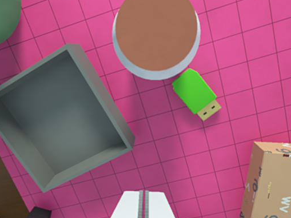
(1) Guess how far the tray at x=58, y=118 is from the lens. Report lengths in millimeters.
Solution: Approximately 206 millimeters
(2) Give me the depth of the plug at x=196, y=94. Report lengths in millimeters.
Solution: Approximately 188 millimeters
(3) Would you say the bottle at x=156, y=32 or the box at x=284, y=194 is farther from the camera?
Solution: The box
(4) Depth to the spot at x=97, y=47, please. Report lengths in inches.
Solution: Approximately 7.5 inches
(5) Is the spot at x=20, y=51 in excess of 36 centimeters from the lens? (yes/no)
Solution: No
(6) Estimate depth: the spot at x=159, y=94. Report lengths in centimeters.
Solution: Approximately 19.8 centimeters
